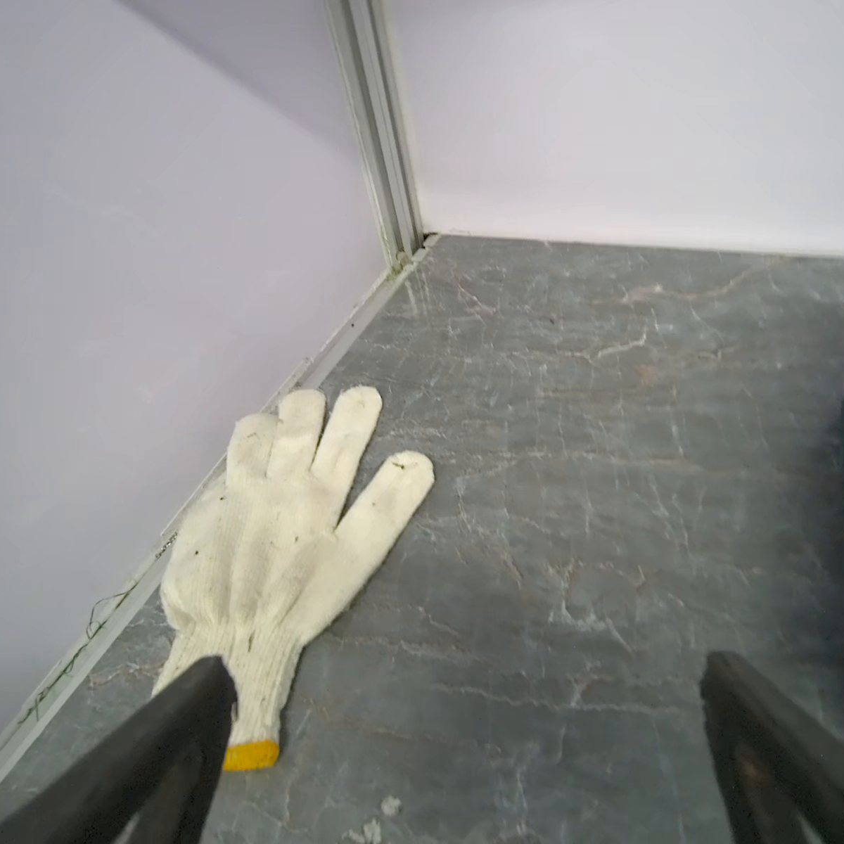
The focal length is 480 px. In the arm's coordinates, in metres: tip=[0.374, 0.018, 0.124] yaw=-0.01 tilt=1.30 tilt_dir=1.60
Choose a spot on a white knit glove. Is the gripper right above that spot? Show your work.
White knit glove: at (276, 540)
Going straight down, the gripper lands at: (494, 815)
Error right in the image: about -0.109 m
Error up in the image: about 0.113 m
Image right, in the arm's axes = (cos(yaw), sin(yaw)) = (cos(-0.01), sin(-0.01)) = (1.000, -0.010)
Image up, in the arm's axes = (-sin(yaw), cos(yaw)) = (0.010, 1.000)
Move = error right * image right + error up * image up = -0.109 * (1.000, -0.010) + 0.113 * (0.010, 1.000) = (-0.108, 0.114) m
Goal = tip + move = (0.374, 0.018) + (-0.108, 0.114) = (0.266, 0.132) m
Length of the move = sqrt((-0.108)^2 + 0.114^2) = 0.157 m
Lined up (within 0.02 m)? 0.157 >= 0.02, so no
